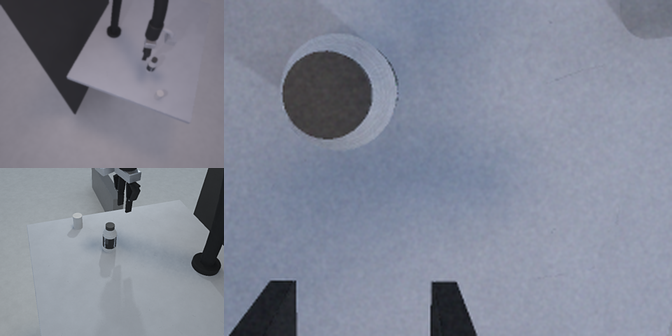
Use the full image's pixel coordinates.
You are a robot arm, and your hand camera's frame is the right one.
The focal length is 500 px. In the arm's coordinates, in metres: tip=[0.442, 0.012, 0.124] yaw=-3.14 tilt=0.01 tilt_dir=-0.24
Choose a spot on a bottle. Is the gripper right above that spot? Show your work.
Bottle: at (338, 91)
Where the gripper would land: (383, 199)
Gap right in the picture: about -0.012 m
Gap up in the picture: about 0.062 m
Picture right, in the arm's axes = (cos(yaw), sin(yaw)) = (cos(-3.14), sin(-3.14)) = (-1.000, -0.002)
Picture up, in the arm's axes = (-sin(yaw), cos(yaw)) = (0.002, -1.000)
Move = gap right * picture right + gap up * picture up = -0.012 * (-1.000, -0.002) + 0.062 * (0.002, -1.000) = (0.012, -0.062) m
Goal = tip + move = (0.442, 0.012) + (0.012, -0.062) = (0.454, -0.050) m
Distance to move = sqrt(0.012^2 + (-0.062)^2) = 0.063 m
Lined up (within 0.02 m)? 0.063 >= 0.02, so no
